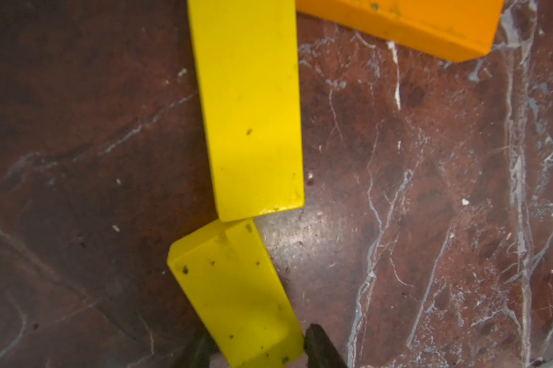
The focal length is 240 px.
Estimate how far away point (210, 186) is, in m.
0.09
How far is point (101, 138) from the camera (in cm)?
7.6
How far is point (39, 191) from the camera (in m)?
0.07
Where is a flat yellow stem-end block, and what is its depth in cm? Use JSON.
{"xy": [236, 304], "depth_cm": 8.3}
